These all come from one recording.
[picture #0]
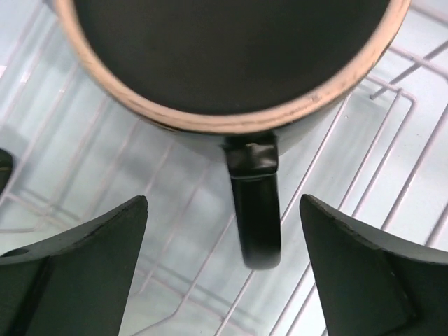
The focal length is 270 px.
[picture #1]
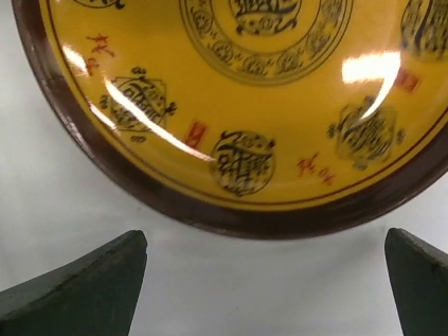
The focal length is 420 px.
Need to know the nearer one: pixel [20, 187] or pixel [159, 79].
pixel [159, 79]
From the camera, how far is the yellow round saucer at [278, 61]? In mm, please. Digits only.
141
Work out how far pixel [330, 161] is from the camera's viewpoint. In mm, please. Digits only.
144
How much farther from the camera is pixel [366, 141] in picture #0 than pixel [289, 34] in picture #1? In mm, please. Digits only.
65
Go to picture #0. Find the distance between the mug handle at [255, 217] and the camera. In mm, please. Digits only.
100
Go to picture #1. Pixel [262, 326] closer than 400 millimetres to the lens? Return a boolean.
true
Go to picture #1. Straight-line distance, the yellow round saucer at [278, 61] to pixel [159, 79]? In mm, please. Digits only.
41
